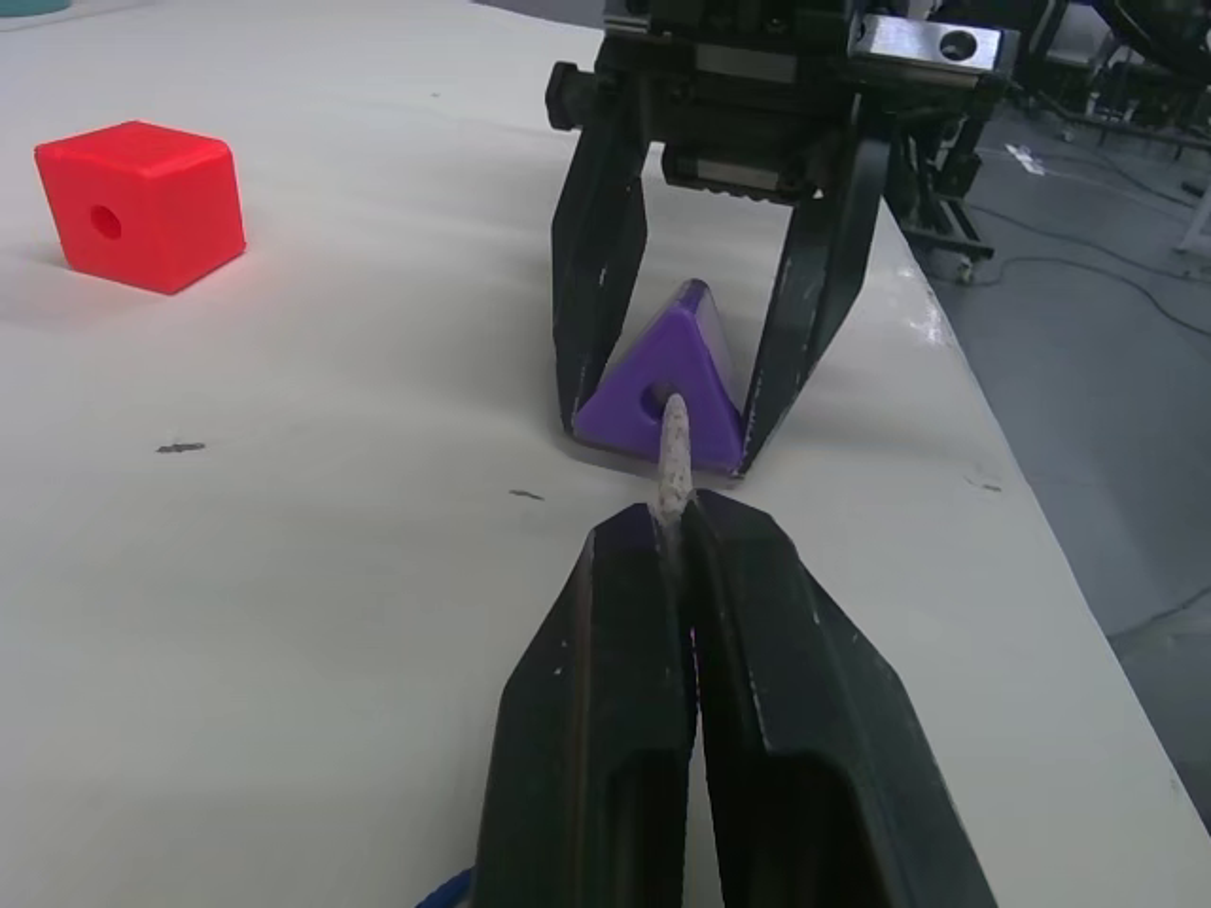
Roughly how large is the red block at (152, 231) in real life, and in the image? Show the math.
Real span ≈ 4.1 cm
Edges: (124, 123), (168, 291)
Apparent span = √((168 - 124)² + (291 - 123)²) = 174 px
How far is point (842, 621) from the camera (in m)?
0.071
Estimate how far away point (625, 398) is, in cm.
14.0
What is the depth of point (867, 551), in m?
0.137
